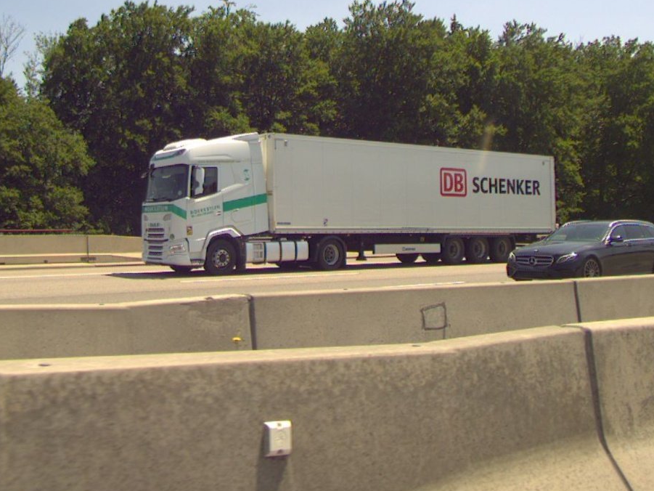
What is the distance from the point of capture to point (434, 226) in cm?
2547

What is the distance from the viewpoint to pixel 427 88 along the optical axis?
2824 inches

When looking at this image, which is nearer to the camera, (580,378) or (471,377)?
(471,377)

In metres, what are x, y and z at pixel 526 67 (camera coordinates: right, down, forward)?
(19.71, -17.33, 75.48)

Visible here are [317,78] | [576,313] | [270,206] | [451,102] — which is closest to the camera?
[576,313]

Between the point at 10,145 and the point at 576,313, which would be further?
the point at 10,145

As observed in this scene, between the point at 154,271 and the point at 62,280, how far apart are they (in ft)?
11.9

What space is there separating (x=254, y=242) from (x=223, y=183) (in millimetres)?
1880

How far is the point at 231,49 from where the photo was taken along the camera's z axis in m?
60.7

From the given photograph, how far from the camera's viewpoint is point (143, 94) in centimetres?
5865

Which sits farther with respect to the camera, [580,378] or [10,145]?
[10,145]

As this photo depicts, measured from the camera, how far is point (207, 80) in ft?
197

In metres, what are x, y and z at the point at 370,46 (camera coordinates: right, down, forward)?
(4.21, -19.12, 72.09)

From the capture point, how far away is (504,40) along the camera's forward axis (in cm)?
7638

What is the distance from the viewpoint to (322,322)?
16.5 ft

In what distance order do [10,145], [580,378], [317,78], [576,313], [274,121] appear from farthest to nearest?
[317,78], [274,121], [10,145], [576,313], [580,378]

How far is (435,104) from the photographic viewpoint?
69.2m

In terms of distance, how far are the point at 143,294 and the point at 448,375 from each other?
12.3m

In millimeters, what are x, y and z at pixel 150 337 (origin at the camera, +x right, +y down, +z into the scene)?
(-1043, 525, 4168)

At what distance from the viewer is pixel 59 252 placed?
23.0m

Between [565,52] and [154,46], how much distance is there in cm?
4302

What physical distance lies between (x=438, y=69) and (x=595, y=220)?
92.1ft

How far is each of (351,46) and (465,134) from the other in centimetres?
1432
